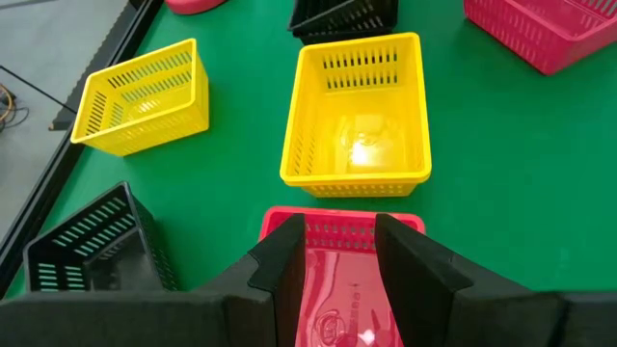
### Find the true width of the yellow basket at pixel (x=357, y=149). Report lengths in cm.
About 11.5 cm.

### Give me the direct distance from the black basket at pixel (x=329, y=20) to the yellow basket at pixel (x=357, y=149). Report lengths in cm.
Roughly 14.2 cm.

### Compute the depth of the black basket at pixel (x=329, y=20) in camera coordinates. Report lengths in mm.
That's 332 mm.

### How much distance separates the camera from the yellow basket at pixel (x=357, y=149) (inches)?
It's 12.6 in away.

